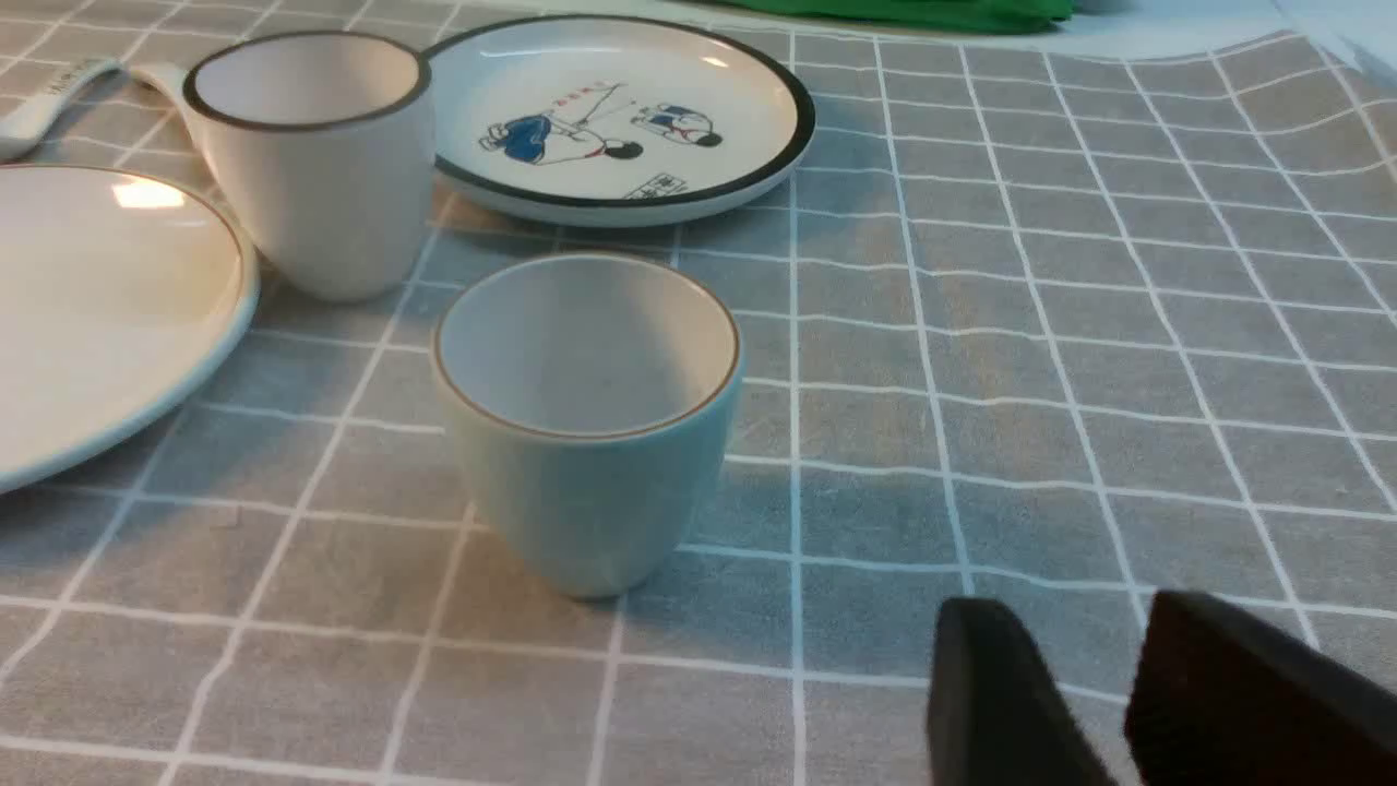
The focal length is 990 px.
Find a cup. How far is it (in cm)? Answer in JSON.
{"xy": [589, 404], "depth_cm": 29.3}
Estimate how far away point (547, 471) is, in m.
0.222
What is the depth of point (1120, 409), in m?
0.351
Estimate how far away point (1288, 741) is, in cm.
8.5
